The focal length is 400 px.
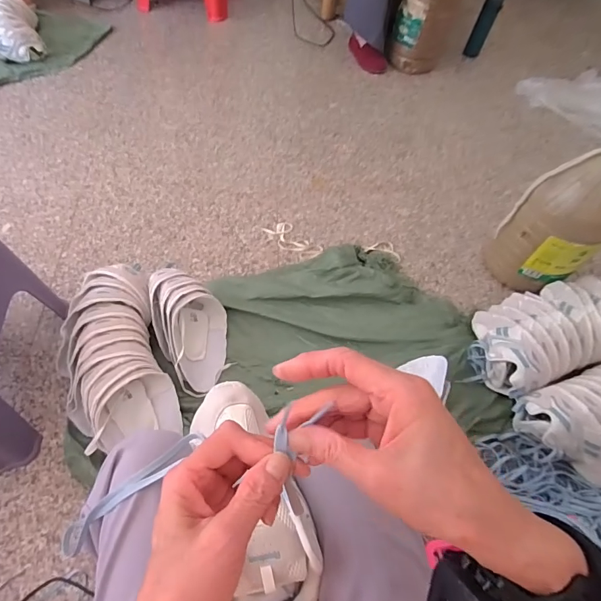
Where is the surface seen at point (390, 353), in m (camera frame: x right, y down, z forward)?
(0.216, 0.135, 1.045)

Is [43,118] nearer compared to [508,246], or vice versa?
[508,246]

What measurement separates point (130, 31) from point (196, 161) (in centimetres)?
92.7

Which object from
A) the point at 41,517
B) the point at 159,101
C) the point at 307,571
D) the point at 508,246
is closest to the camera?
the point at 307,571

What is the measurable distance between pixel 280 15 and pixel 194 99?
69.5cm

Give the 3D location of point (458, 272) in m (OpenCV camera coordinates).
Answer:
(0.449, -0.079, 1.251)

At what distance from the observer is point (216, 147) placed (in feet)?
4.555

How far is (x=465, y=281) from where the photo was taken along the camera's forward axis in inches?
48.72

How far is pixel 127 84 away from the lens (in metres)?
1.543

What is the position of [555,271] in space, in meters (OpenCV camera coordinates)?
(0.637, -0.070, 1.127)

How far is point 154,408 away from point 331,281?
558mm

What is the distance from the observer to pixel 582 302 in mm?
1071

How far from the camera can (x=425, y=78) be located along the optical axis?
1.758 meters

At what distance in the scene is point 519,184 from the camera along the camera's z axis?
4.776 ft

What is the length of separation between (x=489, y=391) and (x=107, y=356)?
0.879 meters

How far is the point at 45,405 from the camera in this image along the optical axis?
84.2 cm

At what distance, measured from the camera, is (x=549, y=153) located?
154.8 cm

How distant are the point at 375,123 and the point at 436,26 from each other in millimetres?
396

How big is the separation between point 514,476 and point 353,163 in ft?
3.346

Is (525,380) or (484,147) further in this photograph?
(484,147)

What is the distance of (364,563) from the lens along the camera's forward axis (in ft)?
1.257

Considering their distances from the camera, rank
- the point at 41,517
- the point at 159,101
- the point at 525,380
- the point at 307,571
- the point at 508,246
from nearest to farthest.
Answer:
1. the point at 307,571
2. the point at 41,517
3. the point at 525,380
4. the point at 508,246
5. the point at 159,101

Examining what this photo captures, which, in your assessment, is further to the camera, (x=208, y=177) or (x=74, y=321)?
(x=208, y=177)
